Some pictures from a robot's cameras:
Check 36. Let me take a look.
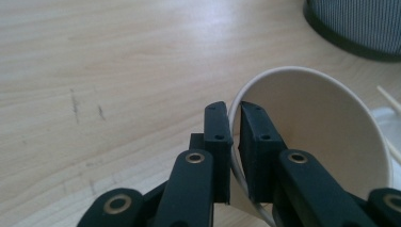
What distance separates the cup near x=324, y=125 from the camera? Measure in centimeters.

16.0

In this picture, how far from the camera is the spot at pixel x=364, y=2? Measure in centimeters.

26.3

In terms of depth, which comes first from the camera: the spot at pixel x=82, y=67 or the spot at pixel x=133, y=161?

spot at pixel x=133, y=161

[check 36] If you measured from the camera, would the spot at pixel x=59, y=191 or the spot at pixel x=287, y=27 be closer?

spot at pixel x=59, y=191

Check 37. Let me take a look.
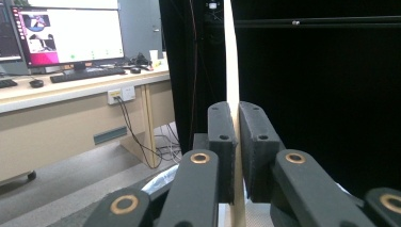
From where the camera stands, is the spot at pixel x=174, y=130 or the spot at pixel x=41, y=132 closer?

spot at pixel x=41, y=132

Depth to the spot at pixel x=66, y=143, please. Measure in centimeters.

135.0

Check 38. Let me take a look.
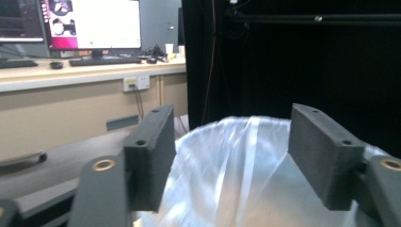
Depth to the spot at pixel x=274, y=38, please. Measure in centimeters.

120.2

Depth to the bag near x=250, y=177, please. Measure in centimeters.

32.8

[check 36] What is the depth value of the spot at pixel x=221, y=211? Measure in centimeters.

18.1

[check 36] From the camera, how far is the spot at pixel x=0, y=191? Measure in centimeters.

17.8

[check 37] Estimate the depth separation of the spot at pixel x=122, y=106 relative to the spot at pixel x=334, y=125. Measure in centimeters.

49.6

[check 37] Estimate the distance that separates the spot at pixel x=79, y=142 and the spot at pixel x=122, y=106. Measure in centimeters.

32.0

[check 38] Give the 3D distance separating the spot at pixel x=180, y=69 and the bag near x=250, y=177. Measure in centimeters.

139.7

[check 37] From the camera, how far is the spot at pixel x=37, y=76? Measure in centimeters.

149.4

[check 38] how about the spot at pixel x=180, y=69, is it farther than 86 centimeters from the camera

yep

